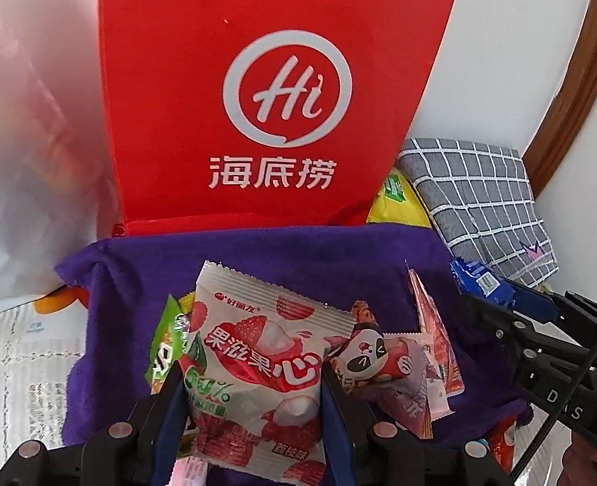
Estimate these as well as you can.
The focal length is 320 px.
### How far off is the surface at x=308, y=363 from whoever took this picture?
10.6 centimetres

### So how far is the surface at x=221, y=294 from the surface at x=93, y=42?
23.8 centimetres

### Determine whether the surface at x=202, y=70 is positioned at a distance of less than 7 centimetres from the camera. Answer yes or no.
no

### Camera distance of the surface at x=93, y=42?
18.0 centimetres

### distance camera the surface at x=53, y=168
16.0 centimetres

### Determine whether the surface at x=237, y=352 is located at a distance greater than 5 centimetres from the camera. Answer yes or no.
yes

